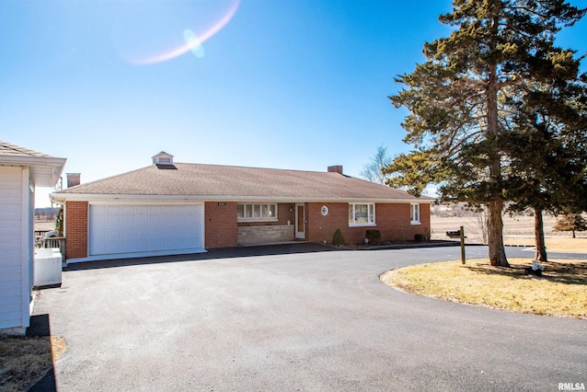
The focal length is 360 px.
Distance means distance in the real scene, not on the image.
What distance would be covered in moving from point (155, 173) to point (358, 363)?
17.0 metres

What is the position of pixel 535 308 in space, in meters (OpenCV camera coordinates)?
(4.59, 2.13, 6.75)

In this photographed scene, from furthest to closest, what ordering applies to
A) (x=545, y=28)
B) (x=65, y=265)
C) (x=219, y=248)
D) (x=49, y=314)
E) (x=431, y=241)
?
(x=431, y=241) > (x=219, y=248) > (x=65, y=265) > (x=545, y=28) > (x=49, y=314)

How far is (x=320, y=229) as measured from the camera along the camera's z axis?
20.2 m

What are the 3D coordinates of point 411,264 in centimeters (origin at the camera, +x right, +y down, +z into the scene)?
(425, 247, 1282)

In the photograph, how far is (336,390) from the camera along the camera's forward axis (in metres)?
3.67

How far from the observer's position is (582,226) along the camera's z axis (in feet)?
63.1

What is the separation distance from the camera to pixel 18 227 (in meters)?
5.80

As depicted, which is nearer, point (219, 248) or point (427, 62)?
point (427, 62)

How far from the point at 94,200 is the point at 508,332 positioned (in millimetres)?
14480

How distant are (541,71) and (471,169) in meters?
3.17

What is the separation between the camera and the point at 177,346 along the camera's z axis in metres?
4.96

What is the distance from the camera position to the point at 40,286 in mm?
9145

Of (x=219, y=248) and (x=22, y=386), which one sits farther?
(x=219, y=248)

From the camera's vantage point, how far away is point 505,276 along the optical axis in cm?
1007

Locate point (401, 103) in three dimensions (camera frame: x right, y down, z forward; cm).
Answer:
(362, -309, 1195)

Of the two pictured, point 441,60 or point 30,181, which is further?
point 441,60

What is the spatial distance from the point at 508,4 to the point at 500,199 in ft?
19.4

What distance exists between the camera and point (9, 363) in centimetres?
445

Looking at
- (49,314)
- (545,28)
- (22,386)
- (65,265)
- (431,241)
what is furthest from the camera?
(431,241)

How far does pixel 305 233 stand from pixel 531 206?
11476 mm

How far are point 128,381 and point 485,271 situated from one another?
10351 millimetres

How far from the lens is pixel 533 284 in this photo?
8.91 m
